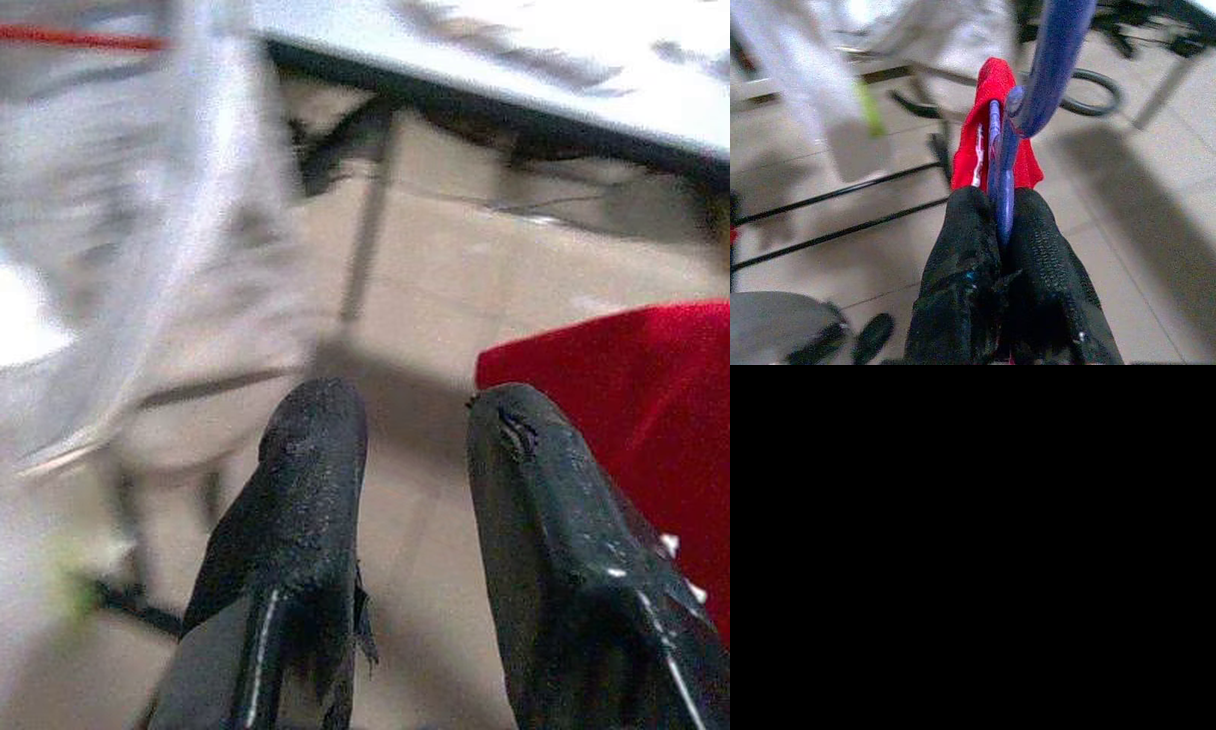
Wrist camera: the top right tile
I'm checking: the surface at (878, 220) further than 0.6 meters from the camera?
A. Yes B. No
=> A.
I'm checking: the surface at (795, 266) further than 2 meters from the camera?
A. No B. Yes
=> A.
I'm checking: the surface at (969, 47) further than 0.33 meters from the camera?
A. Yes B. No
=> A.
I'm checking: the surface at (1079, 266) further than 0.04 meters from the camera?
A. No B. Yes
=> B.
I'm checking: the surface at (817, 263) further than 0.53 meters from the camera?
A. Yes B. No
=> A.
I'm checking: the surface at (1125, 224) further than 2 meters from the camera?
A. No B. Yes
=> A.
